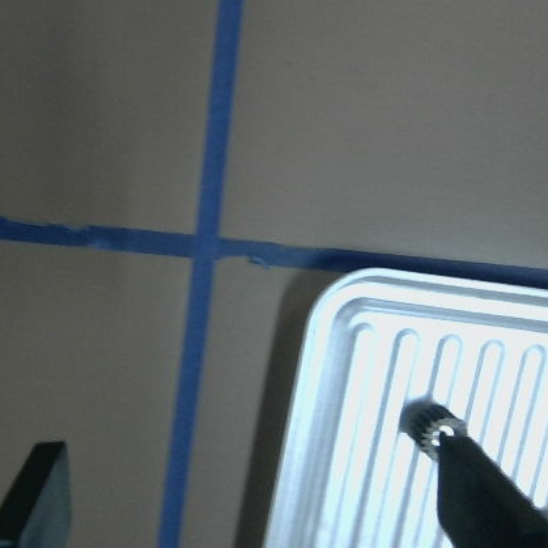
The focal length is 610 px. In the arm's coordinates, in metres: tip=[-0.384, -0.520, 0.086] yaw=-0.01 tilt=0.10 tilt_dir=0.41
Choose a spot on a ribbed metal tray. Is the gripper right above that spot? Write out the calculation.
Ribbed metal tray: at (522, 361)
Spot straight below the gripper: (212, 354)
Offset right in the picture ≈ 0.136 m
Offset up in the picture ≈ -0.010 m
Picture right, in the arm's axes = (cos(yaw), sin(yaw)) = (cos(-0.01), sin(-0.01)) = (1.000, -0.010)
Picture up, in the arm's axes = (-sin(yaw), cos(yaw)) = (0.010, 1.000)
Move = offset right × picture right + offset up × picture up = 0.136 × (1.000, -0.010) + (-0.010) × (0.010, 1.000) = (0.136, -0.011) m
Goal = tip + move = (-0.384, -0.520) + (0.136, -0.011) = (-0.248, -0.531) m
Distance to move = √(0.136² + (-0.011)²) = 0.136 m
Lined up (within 0.02 m)? 0.136 ≥ 0.02, so no
